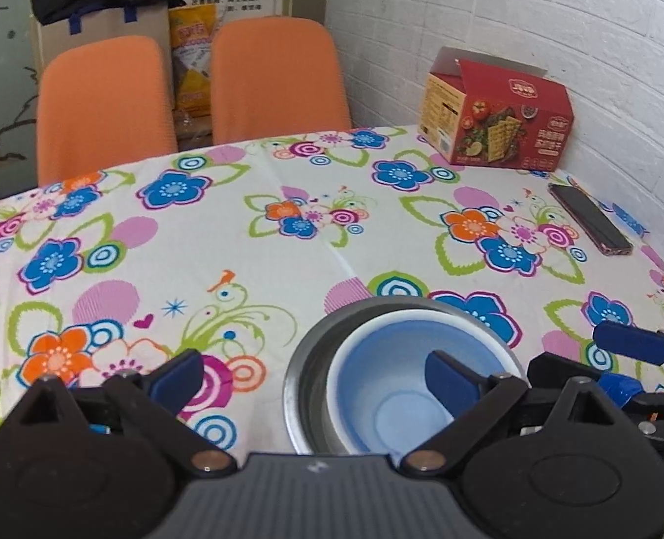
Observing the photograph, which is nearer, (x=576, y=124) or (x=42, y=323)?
(x=42, y=323)

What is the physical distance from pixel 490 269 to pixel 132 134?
0.79 m

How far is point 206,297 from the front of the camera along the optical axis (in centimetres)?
27.9

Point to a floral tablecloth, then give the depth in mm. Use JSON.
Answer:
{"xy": [260, 253], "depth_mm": 322}

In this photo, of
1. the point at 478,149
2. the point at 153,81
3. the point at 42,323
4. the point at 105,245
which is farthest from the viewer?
the point at 153,81

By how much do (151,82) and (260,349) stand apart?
0.74 m

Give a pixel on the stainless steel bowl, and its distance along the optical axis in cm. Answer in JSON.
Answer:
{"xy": [304, 381], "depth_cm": 18.9}

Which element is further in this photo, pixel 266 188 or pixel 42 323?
pixel 266 188

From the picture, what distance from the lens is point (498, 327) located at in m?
0.28

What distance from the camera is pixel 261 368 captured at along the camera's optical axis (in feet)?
0.78

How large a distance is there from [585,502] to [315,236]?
320 mm

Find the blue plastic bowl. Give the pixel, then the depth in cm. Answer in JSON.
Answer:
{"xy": [400, 391], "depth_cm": 22.3}

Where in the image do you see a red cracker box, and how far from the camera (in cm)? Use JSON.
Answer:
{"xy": [500, 126], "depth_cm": 45.9}

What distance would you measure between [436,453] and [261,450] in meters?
0.16

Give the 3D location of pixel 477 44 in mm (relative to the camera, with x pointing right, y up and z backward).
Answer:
(309, 471, -621)

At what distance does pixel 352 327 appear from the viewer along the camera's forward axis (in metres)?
0.22

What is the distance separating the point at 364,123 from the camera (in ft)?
3.71

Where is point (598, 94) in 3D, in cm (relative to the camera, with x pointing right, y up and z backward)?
(43.6, 28.1, -42.5)

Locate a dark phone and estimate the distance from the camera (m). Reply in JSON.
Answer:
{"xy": [588, 218], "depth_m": 0.419}

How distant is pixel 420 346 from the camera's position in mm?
221

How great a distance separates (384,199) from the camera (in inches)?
16.05

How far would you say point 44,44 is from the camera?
2.216ft
